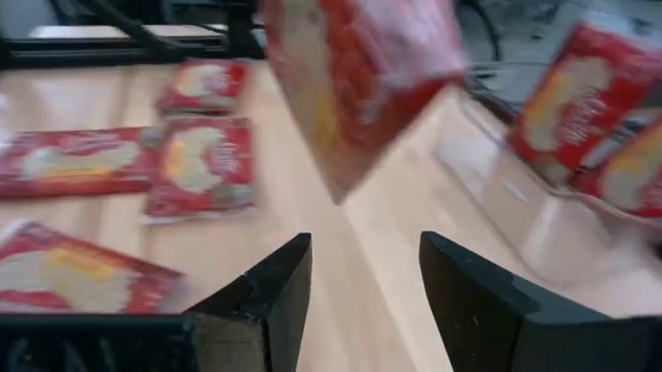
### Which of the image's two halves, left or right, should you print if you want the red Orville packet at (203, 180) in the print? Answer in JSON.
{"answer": "left"}

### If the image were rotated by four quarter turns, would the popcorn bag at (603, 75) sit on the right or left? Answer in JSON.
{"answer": "right"}

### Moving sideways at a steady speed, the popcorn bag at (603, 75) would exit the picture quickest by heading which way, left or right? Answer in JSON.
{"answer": "right"}

